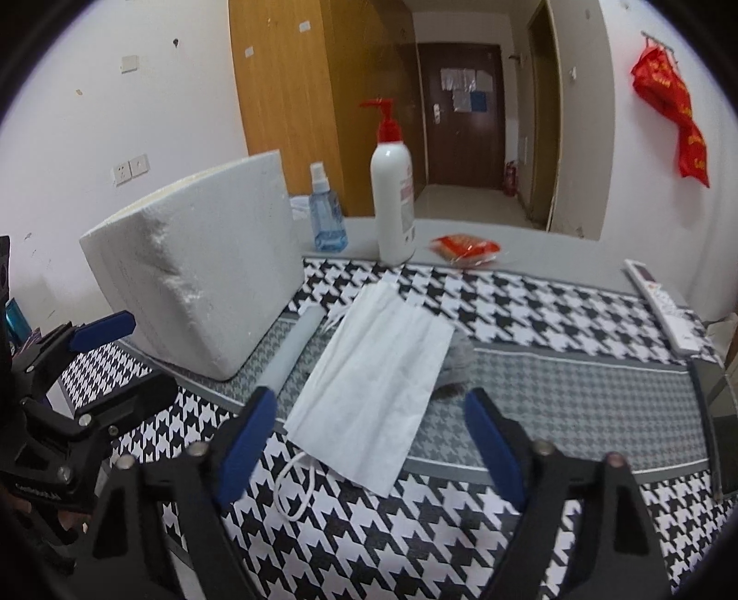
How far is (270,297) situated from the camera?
27.0 centimetres

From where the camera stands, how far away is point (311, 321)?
26.2 centimetres

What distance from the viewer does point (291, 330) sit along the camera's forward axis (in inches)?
10.03

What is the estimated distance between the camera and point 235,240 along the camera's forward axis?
20.9cm

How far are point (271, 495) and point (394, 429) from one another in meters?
0.090

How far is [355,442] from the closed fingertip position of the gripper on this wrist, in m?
0.043

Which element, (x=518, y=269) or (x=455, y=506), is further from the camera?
(x=518, y=269)

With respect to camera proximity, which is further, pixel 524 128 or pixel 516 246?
pixel 524 128

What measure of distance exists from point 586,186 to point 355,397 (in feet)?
5.123

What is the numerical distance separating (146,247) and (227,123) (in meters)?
1.534

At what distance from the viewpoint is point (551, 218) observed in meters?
1.648

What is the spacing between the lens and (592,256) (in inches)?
12.76

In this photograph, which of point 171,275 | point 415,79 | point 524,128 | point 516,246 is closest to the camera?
point 171,275

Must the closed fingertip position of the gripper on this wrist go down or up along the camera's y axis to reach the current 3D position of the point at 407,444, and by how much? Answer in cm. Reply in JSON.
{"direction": "down", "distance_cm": 3.9}

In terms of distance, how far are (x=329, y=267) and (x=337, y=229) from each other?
0.201ft

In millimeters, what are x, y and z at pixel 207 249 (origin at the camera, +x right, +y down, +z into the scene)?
(-120, -48, 181)

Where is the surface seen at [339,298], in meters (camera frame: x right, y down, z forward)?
(-0.032, -0.017, 0.303)

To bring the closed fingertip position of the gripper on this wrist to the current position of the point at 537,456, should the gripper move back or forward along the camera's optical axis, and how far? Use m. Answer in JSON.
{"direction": "back", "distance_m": 0.067}

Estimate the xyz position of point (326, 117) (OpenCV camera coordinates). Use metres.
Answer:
(-0.207, -0.956, 1.121)

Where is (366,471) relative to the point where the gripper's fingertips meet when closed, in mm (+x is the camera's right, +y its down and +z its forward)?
(-2, 52, 13)

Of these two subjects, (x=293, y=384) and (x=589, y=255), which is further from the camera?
(x=589, y=255)

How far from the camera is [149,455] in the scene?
16.1cm

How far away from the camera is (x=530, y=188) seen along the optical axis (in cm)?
226.7

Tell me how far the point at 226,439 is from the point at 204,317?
0.143 m

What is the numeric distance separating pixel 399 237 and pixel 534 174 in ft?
8.463

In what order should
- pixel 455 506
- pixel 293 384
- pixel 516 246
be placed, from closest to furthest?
pixel 455 506, pixel 293 384, pixel 516 246

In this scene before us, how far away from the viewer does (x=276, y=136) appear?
1.251 meters
